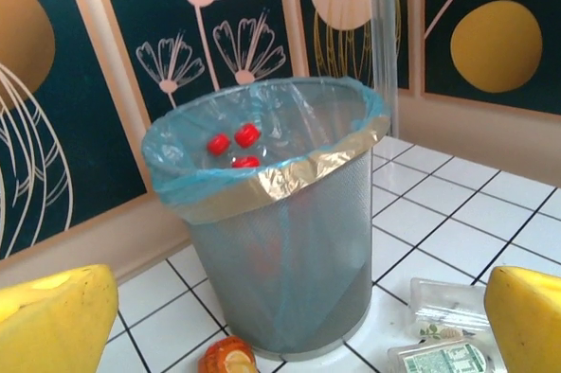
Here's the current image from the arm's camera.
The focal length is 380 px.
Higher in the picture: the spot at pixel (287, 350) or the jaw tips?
the jaw tips

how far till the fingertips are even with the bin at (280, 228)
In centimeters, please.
19.8

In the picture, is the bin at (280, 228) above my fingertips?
yes

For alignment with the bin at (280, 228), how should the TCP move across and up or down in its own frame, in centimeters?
left: 1.5 and down: 14.0

